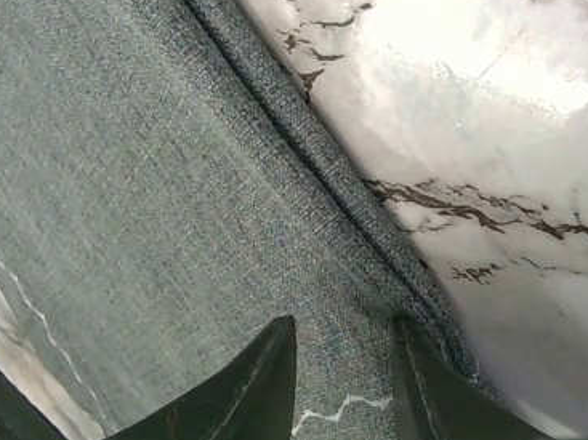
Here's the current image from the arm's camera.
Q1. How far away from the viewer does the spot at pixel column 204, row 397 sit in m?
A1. approx. 0.097 m

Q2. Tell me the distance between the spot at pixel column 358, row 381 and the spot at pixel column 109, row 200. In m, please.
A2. approx. 0.109 m

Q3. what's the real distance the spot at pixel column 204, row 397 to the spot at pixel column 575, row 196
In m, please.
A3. approx. 0.071 m

